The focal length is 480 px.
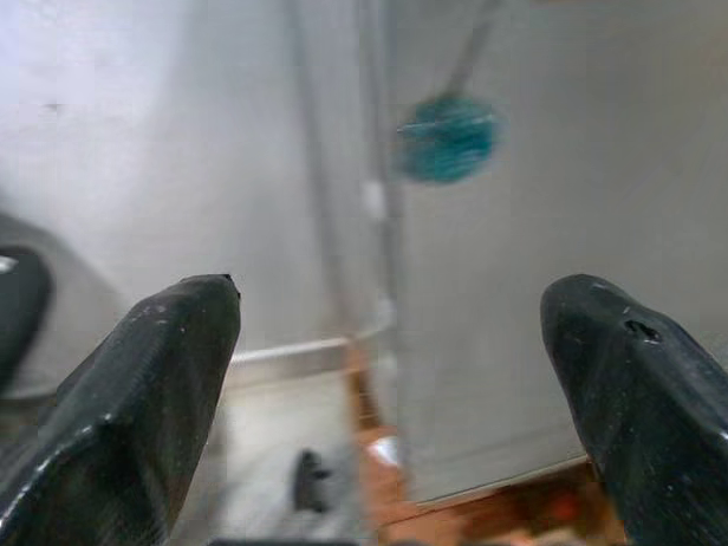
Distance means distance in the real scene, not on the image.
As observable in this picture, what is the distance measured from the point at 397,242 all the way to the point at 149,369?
0.325 m

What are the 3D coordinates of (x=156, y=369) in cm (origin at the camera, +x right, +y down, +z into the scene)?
(-2.8, 1.3, 6.5)

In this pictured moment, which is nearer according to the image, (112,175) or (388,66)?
(388,66)

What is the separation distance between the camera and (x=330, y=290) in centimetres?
100.9

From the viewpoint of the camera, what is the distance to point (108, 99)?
0.764m

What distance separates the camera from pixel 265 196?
87.4 centimetres

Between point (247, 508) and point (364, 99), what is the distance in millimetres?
769

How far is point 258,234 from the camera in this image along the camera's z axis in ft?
2.976

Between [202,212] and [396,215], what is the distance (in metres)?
0.592

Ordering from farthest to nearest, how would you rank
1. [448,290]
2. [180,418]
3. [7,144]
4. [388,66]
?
1. [7,144]
2. [448,290]
3. [388,66]
4. [180,418]

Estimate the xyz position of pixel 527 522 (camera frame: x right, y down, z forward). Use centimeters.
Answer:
(27.4, 41.9, 79.9)

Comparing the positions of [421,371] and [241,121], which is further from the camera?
[241,121]

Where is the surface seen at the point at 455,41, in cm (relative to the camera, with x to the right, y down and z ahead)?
(5.7, -14.5, 30.0)

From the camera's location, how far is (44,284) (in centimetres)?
75.6

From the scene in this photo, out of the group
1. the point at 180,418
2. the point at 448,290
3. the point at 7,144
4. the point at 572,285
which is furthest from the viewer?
the point at 7,144

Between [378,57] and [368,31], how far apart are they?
21 mm

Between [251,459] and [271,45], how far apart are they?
75.0cm

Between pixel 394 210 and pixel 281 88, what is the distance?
53.8cm

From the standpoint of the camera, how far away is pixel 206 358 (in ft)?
0.268

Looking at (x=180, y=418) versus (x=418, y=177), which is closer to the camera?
(x=180, y=418)

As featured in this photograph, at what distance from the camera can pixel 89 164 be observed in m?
0.800

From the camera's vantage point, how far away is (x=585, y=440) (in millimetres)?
85

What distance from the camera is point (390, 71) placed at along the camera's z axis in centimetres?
30.5
